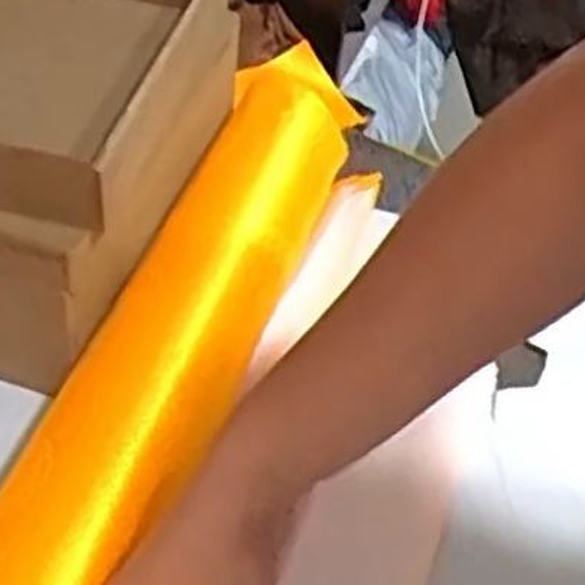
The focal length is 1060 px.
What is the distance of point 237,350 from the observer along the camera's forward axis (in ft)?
1.956

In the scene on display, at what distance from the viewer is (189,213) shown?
65.0cm

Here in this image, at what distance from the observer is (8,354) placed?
0.598 m

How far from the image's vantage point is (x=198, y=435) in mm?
531

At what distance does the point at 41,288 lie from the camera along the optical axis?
55.2 cm

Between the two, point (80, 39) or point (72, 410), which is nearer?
point (72, 410)

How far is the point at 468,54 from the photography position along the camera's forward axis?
64.65 inches

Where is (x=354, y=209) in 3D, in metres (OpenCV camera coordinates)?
(0.043, -0.058, 0.761)

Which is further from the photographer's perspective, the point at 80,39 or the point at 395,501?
the point at 80,39

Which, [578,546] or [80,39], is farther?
[80,39]

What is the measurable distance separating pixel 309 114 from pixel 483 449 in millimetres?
279

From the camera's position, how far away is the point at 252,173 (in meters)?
0.700

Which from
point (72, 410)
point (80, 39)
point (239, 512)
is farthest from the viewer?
point (80, 39)

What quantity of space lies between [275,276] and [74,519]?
0.219m

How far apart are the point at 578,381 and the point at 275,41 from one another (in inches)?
26.69

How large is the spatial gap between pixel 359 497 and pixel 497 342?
0.510 ft

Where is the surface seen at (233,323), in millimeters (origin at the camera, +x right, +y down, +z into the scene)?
(-34, 18, 598)

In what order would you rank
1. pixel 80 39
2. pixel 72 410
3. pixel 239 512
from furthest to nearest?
pixel 80 39, pixel 72 410, pixel 239 512

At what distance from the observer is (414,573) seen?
54.0 cm

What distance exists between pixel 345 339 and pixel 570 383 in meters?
0.271

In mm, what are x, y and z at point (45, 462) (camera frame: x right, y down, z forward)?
(-119, 82, 500)

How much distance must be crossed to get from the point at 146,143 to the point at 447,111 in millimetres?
1079

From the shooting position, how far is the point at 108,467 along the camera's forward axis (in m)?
0.506
